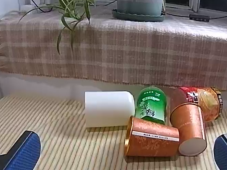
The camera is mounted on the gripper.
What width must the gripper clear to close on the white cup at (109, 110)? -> 10.0 cm
